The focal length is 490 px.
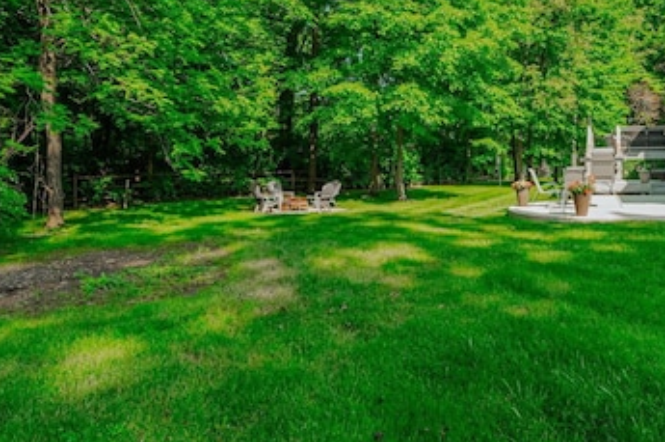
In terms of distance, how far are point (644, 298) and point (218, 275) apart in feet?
15.4

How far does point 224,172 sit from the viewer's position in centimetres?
2222

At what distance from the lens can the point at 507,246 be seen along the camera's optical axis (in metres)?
6.58

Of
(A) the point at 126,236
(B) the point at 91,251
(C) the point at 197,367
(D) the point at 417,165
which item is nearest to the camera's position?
(C) the point at 197,367

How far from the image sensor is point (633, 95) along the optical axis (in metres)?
29.0

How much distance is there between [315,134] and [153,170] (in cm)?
679

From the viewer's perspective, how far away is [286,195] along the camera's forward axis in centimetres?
1867

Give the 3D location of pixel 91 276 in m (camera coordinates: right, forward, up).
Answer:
(-2.89, 6.63, -0.63)

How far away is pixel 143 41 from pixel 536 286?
9.83 metres

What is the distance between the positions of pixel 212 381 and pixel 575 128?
21125 mm

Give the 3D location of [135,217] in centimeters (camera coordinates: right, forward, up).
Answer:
(-532, 1458, 22)

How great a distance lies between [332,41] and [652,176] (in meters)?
12.1

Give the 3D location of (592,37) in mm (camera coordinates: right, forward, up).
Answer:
(11782, 19883, 8264)

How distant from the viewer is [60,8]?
37.2 feet

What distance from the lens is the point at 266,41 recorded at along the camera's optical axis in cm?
1965

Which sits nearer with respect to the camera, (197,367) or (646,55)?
(197,367)

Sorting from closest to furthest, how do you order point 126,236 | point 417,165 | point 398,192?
point 126,236
point 398,192
point 417,165

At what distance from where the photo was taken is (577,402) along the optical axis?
8.01 feet

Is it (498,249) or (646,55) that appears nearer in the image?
(498,249)

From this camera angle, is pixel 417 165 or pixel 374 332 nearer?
pixel 374 332

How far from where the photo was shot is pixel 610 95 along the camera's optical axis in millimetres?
20425

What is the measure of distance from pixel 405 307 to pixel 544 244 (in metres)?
3.29

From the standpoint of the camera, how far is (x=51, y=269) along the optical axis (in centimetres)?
725
